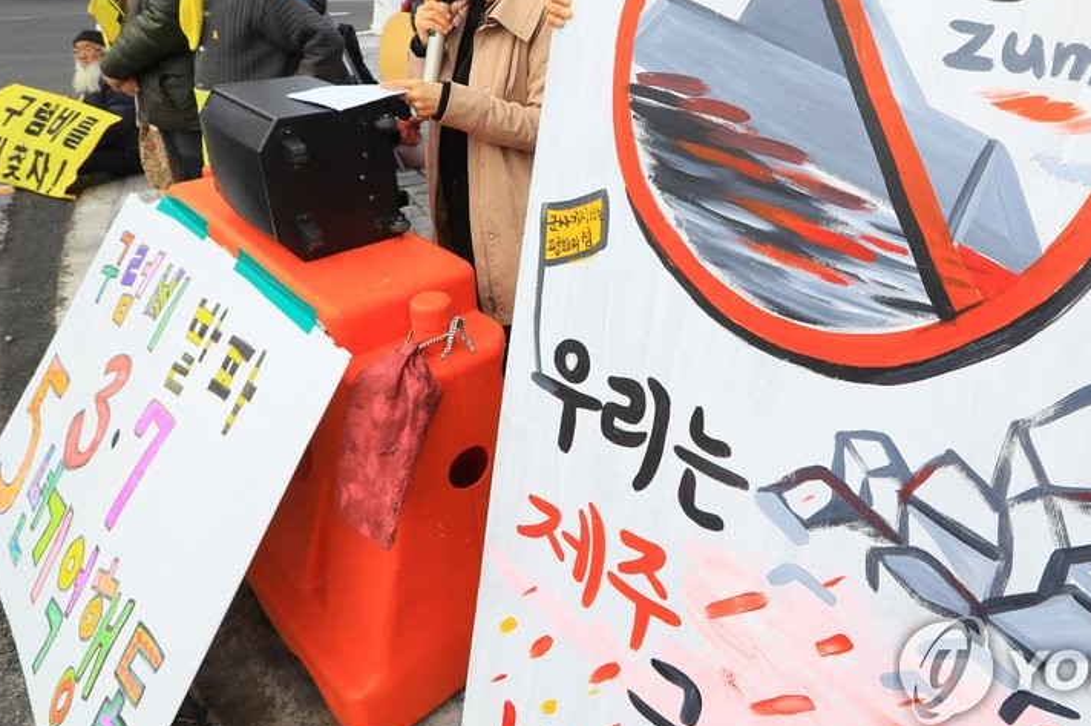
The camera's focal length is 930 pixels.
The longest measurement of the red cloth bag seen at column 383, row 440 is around 0.9 ft.
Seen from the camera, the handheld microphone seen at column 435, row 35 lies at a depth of 5.3 ft.
